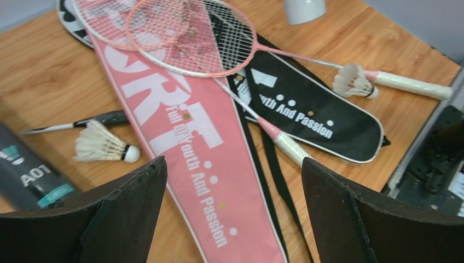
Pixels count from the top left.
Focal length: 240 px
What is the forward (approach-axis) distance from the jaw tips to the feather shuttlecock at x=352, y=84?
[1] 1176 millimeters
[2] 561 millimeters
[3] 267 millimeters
3
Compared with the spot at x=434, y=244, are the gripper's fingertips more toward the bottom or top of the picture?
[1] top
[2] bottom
1
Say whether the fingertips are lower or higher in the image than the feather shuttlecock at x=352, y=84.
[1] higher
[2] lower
2
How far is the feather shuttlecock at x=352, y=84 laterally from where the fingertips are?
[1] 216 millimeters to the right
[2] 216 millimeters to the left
1
